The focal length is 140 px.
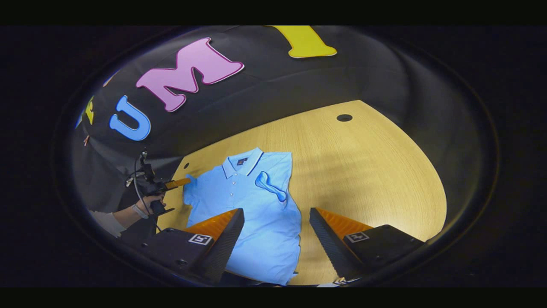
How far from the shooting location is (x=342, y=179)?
29.3cm

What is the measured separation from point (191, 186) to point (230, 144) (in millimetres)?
277

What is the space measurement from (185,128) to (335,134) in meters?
0.624

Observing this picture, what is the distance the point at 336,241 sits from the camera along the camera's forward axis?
78mm

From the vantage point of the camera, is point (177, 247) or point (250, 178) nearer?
point (177, 247)

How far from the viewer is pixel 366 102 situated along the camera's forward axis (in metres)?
0.496

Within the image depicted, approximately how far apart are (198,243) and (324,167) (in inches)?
13.21

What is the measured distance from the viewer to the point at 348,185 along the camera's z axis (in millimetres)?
277

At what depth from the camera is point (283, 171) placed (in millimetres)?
382

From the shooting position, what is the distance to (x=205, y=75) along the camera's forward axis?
35.3cm

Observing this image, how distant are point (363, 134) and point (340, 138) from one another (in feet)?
0.264

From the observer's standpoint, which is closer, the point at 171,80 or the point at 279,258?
the point at 279,258

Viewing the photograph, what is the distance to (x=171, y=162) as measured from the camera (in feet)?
2.440

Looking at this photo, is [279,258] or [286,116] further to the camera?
[286,116]

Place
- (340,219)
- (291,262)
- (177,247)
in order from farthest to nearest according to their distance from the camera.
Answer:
(291,262) > (340,219) > (177,247)

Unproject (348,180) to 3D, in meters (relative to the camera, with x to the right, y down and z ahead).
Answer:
(0.181, 0.034, 0.284)

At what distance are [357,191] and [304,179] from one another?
0.443 feet

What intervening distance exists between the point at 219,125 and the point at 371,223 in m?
0.654

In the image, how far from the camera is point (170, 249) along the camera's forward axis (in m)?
0.051

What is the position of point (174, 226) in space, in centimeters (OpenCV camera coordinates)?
(-38.5, 27.0, 42.3)

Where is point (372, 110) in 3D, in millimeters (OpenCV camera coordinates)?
(411, -258, 410)

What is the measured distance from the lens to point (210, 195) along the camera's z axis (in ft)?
1.447

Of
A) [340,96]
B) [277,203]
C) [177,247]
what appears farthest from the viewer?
[340,96]
